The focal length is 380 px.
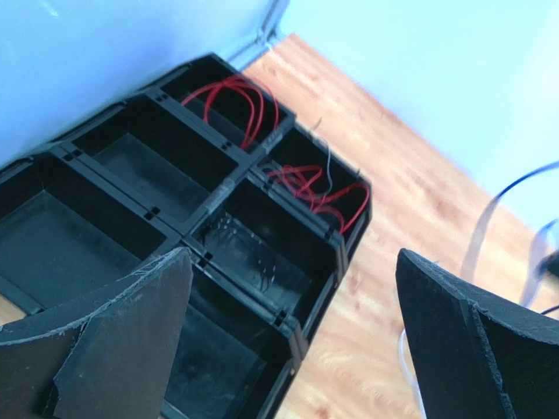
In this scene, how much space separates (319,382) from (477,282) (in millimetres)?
364

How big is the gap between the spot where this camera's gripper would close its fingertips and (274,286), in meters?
0.317

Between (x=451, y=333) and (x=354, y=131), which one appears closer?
(x=451, y=333)

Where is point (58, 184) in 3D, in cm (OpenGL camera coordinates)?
(-22.0, 2.5, -38.4)

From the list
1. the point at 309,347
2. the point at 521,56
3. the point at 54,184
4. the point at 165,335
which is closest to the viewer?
the point at 165,335

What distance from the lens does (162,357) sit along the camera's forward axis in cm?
11.7

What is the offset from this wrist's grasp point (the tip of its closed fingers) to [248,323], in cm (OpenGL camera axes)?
(-3.6, -9.3, -22.8)

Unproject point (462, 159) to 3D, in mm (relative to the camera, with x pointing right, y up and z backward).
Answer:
(384, 104, -774)

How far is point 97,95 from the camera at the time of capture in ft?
1.416

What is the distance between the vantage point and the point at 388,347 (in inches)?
19.16

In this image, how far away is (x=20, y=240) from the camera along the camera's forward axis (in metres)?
0.369

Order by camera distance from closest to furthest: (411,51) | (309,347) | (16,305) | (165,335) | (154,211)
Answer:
(165,335), (16,305), (154,211), (309,347), (411,51)

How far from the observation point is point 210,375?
0.379m

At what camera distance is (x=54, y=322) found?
7.7 cm

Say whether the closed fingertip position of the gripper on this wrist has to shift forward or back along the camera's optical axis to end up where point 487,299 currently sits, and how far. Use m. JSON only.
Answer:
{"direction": "back", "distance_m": 0.057}

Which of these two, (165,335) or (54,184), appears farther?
(54,184)

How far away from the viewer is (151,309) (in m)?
0.108

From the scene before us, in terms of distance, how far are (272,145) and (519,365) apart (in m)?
0.412

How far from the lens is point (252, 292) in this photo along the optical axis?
1.165 ft

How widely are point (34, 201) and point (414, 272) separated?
0.398m

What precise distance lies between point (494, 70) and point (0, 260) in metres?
0.754

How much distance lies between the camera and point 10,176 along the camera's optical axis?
0.356 meters

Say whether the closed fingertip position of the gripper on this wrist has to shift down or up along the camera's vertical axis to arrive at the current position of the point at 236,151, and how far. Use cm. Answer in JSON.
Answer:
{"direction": "up", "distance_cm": 8.6}

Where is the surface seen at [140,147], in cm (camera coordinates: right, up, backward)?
(-17.2, 7.7, -47.5)

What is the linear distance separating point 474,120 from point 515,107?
7.1 centimetres

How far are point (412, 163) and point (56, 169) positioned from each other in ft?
1.921
